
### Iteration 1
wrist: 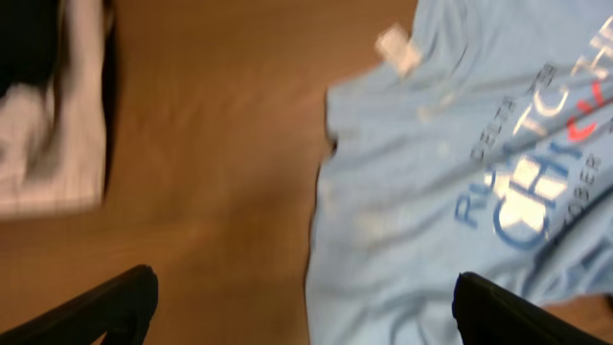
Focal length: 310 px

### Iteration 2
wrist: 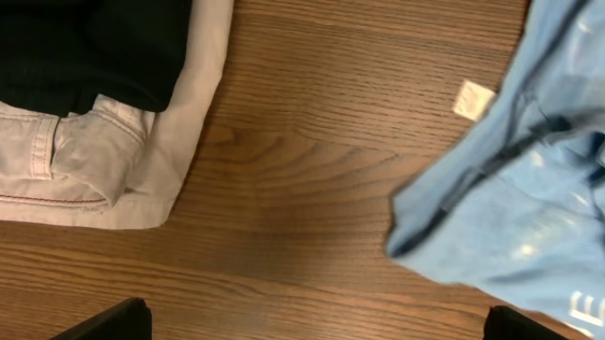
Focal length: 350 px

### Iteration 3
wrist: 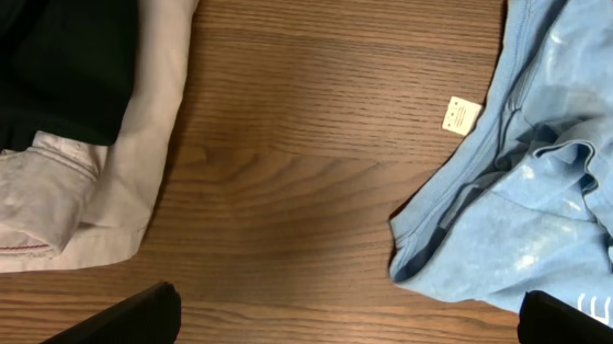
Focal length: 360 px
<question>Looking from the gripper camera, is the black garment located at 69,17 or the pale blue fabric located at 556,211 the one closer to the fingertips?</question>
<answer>The black garment.</answer>
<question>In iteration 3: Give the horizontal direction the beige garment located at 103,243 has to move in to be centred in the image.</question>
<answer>Right.</answer>
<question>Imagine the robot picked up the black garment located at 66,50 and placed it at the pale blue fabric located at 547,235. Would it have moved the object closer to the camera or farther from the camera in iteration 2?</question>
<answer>Farther.</answer>
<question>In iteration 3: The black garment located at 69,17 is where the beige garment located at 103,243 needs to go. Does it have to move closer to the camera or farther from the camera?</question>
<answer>Closer.</answer>
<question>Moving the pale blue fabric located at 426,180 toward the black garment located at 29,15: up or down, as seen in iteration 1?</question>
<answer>Up.</answer>
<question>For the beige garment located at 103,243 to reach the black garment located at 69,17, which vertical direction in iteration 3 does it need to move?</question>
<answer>Up.</answer>
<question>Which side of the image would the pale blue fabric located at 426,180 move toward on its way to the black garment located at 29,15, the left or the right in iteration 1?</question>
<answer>Left.</answer>
